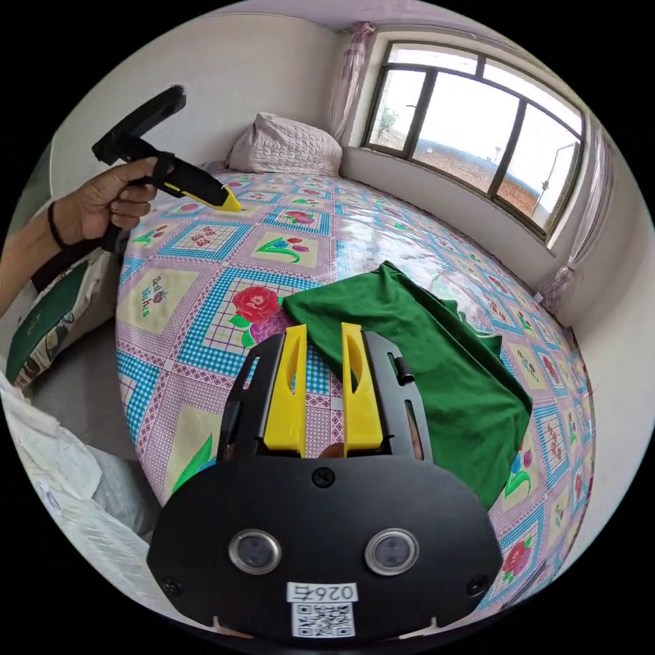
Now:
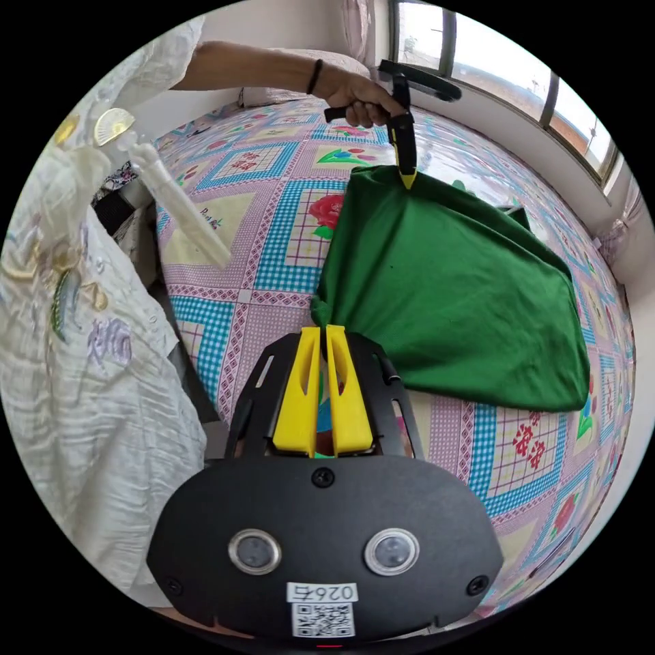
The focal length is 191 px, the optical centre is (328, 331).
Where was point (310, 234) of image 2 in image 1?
[227, 321]
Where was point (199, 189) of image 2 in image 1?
[160, 254]
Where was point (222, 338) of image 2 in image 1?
[147, 395]
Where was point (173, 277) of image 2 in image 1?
[122, 333]
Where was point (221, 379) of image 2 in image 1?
[141, 426]
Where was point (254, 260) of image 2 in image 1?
[181, 337]
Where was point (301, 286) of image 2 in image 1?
[210, 365]
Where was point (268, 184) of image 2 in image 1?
[211, 267]
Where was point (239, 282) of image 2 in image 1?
[167, 353]
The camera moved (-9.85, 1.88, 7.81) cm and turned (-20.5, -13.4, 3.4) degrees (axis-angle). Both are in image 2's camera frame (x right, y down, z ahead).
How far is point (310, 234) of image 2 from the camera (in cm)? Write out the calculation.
In image 1: (227, 321)
Lens distortion: too large to triangulate
Estimated depth ≈ 30.1 cm
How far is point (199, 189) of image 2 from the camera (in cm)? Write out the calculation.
In image 1: (160, 254)
Lens distortion: too large to triangulate
Estimated depth ≈ 39.9 cm
